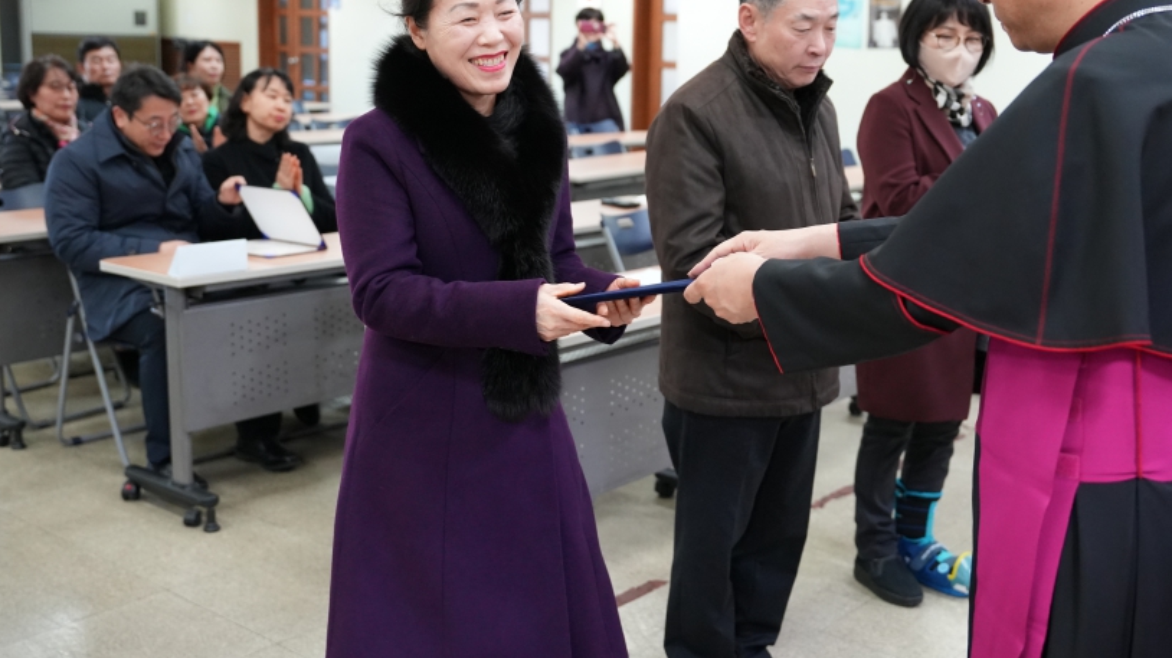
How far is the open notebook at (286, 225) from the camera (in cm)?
421.1
